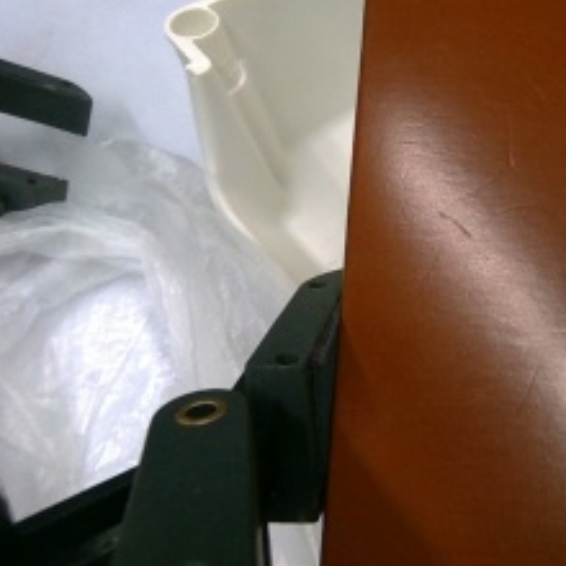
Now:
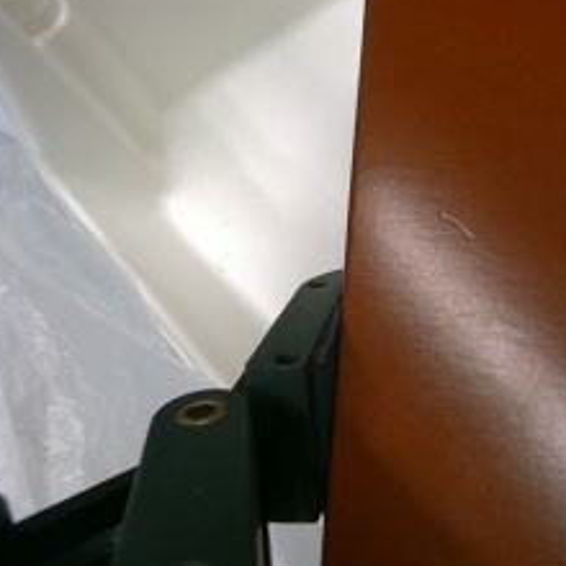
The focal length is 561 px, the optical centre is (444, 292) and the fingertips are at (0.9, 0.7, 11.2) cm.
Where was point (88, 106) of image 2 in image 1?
[250, 144]
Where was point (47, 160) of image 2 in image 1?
[219, 181]
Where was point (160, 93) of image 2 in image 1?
[288, 139]
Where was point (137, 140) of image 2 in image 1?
[272, 171]
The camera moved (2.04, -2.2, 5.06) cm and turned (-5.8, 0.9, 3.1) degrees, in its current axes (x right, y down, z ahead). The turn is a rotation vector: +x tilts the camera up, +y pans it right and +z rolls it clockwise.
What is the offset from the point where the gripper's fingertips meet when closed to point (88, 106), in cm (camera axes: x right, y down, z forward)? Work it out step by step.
In image 1: (250, 144)
Lens distortion: small
Without the rotation = (250, 144) rotated by (5.8, -0.9, -3.1) degrees = (224, 92)
Disparity in x = 224 - 88 = 136 px
Pixels from centre = 224 - 444 = -220 px
Depth = (focal length * move right - pixels from centre * move ahead) / disparity = (561 * 2.04 - (-220) * 5.06) / 136 = (1144.44 - (-1113.2)) / 136 = 2257.64 / 136 = 16.6 cm
Right of the camera = (x - centre x) * depth / focal length = (88 - 444) * 16.6 / 561 = -10.5 cm
Down from the camera = (y - centre y) * depth / focal length = (106 - 292) * 16.6 / 561 = -5.5 cm
Offset = (right, down, depth) - fingertips = (-10.5, -5.5, 16.6) - (0.9, 0.7, 11.2) = (-11.4, -6.2, 5.4) cm
If I closed now, would that point be between the fingertips? no
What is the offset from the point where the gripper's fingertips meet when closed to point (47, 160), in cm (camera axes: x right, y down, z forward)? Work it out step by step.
In image 1: (219, 181)
Lens distortion: small
Without the rotation = (219, 181) rotated by (5.8, -0.9, -3.1) degrees = (196, 133)
Disparity in x = 196 - 47 = 149 px
Pixels from centre = 196 - 444 = -248 px
Depth = (focal length * move right - pixels from centre * move ahead) / disparity = (561 * 2.04 - (-248) * 5.06) / 149 = (1144.44 - (-1254.88)) / 149 = 2399.32 / 149 = 16.1 cm
Right of the camera = (x - centre x) * depth / focal length = (47 - 444) * 16.1 / 561 = -11.4 cm
Down from the camera = (y - centre y) * depth / focal length = (160 - 292) * 16.1 / 561 = -3.8 cm
Offset = (right, down, depth) - fingertips = (-11.4, -3.8, 16.1) - (0.9, 0.7, 11.2) = (-12.3, -4.5, 4.9) cm
If I closed now, would that point be between the fingertips? no
